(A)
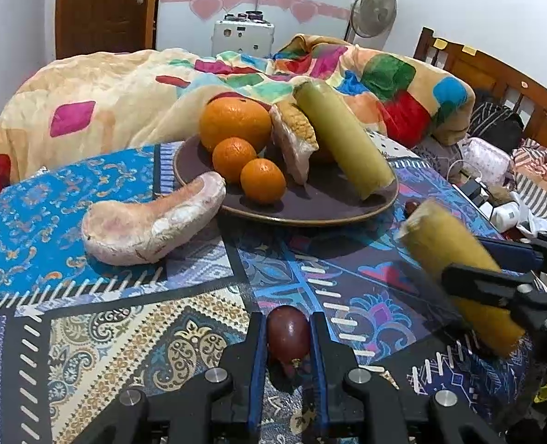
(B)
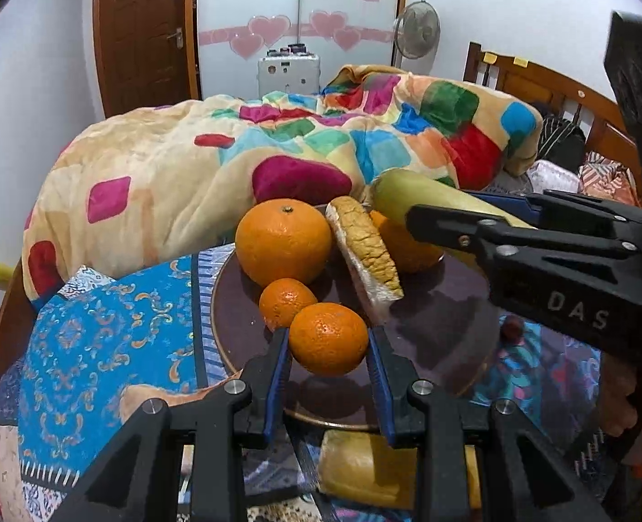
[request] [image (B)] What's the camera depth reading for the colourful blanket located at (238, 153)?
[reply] I'd say 39.2cm.
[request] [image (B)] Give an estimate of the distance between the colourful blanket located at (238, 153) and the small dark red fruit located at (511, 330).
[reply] Approximately 41.0cm.
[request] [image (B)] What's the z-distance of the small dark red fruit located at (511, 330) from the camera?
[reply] 16.3cm or so.
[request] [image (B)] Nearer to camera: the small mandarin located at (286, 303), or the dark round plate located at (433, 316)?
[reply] The small mandarin is the nearer one.
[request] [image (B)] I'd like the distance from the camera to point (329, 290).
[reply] I'd estimate 19.6cm.
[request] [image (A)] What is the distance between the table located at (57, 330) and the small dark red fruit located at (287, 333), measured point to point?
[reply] ~13.0cm
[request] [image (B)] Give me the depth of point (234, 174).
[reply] The depth is 37.2cm.
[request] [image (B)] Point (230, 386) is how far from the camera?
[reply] That's 7.4cm.
